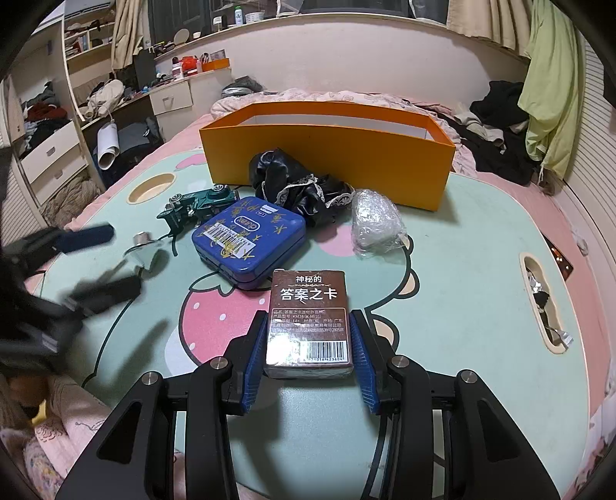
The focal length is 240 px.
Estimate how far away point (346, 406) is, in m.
0.098
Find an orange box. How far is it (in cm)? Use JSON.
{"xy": [327, 162], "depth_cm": 18.8}
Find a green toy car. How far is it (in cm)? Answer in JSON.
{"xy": [200, 203], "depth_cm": 17.9}
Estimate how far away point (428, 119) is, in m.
0.222
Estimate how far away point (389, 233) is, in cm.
15.2
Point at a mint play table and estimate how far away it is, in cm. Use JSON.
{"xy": [462, 269], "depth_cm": 15.1}
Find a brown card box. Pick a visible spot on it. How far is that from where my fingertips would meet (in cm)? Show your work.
Where the fingertips would meet: at (308, 326), depth ≈ 12.9 cm
Brown card box: at (308, 319), depth ≈ 10.9 cm
Ahead = object depth - fingertip depth = 10.9 - 12.9 = -2.0 cm
Right of the fingertips ≈ -0.1 cm
Down from the fingertips ≈ -0.9 cm
Distance = √(ahead² + right² + down²) = √((-2.0)² + (-0.1)² + (-0.9)²) = 2.2 cm
